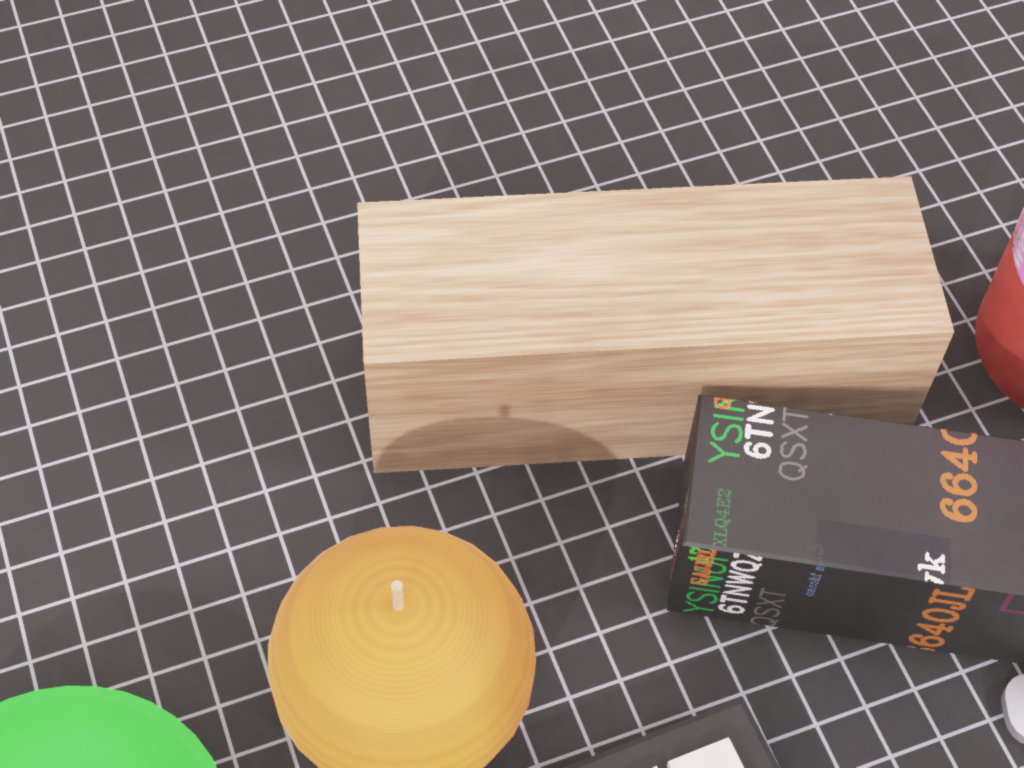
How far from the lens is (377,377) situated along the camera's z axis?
16.24 inches

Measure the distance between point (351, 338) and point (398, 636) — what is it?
13.4 cm

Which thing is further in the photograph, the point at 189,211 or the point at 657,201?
the point at 189,211

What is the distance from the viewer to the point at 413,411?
42.7cm

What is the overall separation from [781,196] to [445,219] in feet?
0.29

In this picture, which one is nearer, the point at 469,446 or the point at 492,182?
the point at 469,446

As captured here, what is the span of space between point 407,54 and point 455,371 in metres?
0.16

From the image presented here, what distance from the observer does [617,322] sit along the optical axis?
0.41 meters

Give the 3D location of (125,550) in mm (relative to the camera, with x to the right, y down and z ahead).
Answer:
(-102, 44, 437)

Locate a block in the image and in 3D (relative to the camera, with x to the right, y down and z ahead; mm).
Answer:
(638, 316), at (32, -17, 417)

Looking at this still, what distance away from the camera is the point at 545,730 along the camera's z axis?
16.25 inches

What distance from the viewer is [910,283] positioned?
424 mm

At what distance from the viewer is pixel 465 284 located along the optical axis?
16.57 inches

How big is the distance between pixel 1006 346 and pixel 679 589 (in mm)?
121

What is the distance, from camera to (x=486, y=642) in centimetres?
36.9

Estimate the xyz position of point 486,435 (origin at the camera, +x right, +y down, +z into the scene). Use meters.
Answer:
(-0.007, 0.014, 0.440)

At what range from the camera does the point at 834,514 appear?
405 millimetres
